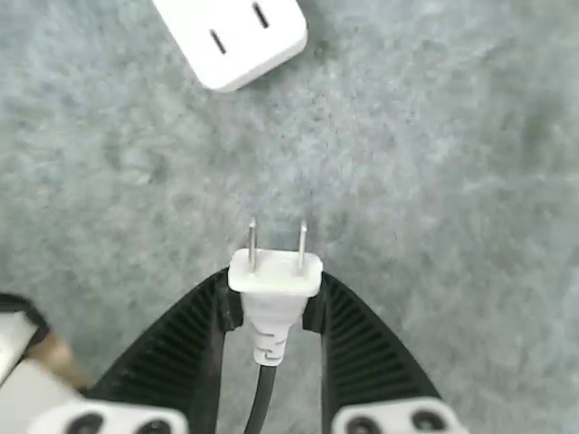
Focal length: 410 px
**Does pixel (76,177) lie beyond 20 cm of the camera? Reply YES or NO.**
NO

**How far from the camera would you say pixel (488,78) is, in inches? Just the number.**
5.1

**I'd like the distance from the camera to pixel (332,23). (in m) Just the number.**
0.127

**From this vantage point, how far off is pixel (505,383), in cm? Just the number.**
19.4

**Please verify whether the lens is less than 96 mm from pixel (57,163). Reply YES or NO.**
NO

